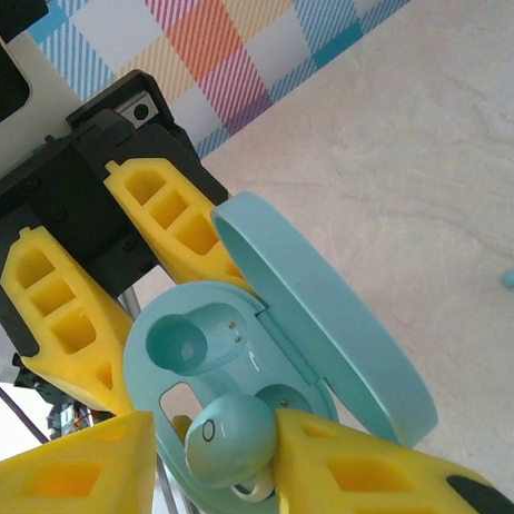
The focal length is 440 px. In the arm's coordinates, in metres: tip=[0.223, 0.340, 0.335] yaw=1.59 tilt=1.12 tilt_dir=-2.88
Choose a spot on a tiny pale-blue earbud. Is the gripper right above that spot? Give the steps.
Tiny pale-blue earbud: at (229, 444)
Where the gripper would land: (213, 433)
Offset right in the image ≈ 0.008 m
Offset up in the image ≈ -0.005 m
Image right, in the arm's axes = (cos(yaw), sin(yaw)) = (cos(1.59), sin(1.59)) = (-0.019, 1.000)
Image up, in the arm's axes = (-sin(yaw), cos(yaw)) = (-1.000, -0.019)
Move = offset right × image right + offset up × image up = 0.008 × (-0.019, 1.000) + (-0.005) × (-1.000, -0.019) = (0.005, 0.008) m
Target = tip + move = (0.223, 0.340) + (0.005, 0.008) = (0.228, 0.348) m
Length of the move = √(0.005² + 0.008²) = 0.009 m
Lined up (within 0.02 m)? 0.009 < 0.02, so yes
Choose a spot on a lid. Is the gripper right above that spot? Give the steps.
Lid: at (330, 327)
Where the gripper would land: (213, 433)
Offset right in the image ≈ 0.032 m
Offset up in the image ≈ 0.008 m
Image right, in the arm's axes = (cos(yaw), sin(yaw)) = (cos(1.59), sin(1.59)) = (-0.019, 1.000)
Image up, in the arm's axes = (-sin(yaw), cos(yaw)) = (-1.000, -0.019)
Move = offset right × image right + offset up × image up = 0.032 × (-0.019, 1.000) + 0.008 × (-1.000, -0.019) = (-0.009, 0.032) m
Target = tip + move = (0.223, 0.340) + (-0.009, 0.032) = (0.214, 0.372) m
Length of the move = √((-0.009)² + 0.032²) = 0.033 m
Lined up (within 0.02 m)? 0.033 ≥ 0.02, so no
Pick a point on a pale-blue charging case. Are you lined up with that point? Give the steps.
Pale-blue charging case: at (304, 338)
Where the gripper would land: (213, 433)
Offset right in the image ≈ 0.022 m
Offset up in the image ≈ 0.018 m
Image right, in the arm's axes = (cos(yaw), sin(yaw)) = (cos(1.59), sin(1.59)) = (-0.019, 1.000)
Image up, in the arm's axes = (-sin(yaw), cos(yaw)) = (-1.000, -0.019)
Move = offset right × image right + offset up × image up = 0.022 × (-0.019, 1.000) + 0.018 × (-1.000, -0.019) = (-0.018, 0.022) m
Target = tip + move = (0.223, 0.340) + (-0.018, 0.022) = (0.205, 0.362) m
Length of the move = √((-0.018)² + 0.022²) = 0.028 m
Lined up (within 0.02 m)? 0.028 ≥ 0.02, so no
